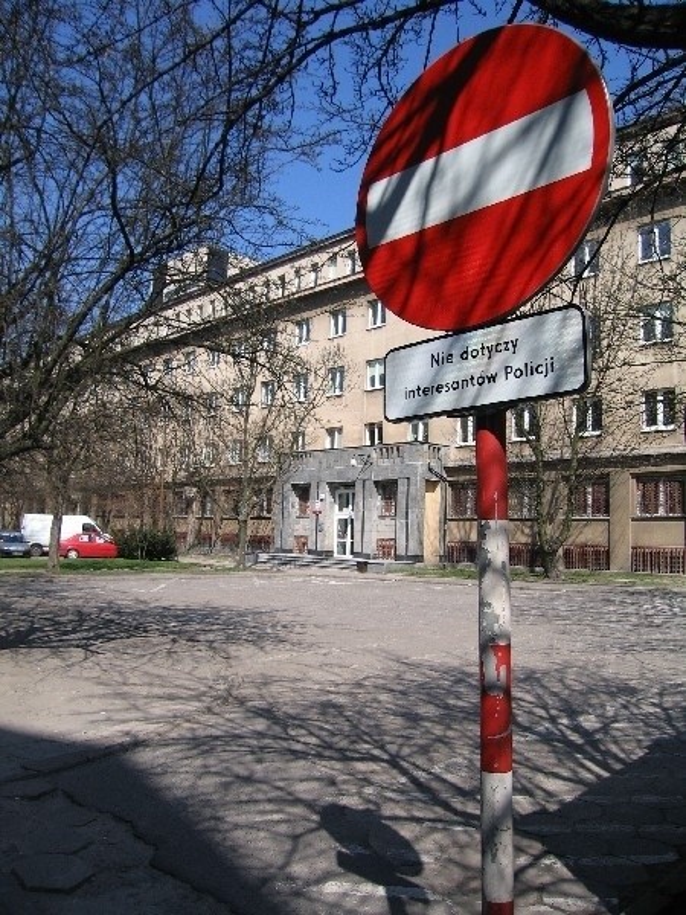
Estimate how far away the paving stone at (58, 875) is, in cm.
409.0
